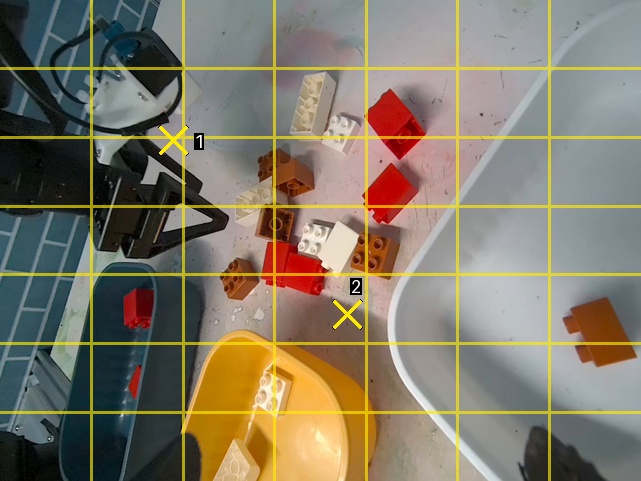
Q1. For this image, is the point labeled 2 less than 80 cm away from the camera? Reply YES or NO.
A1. YES.

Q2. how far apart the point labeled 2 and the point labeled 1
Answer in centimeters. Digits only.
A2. 43.6

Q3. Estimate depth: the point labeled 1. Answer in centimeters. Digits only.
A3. 58.2

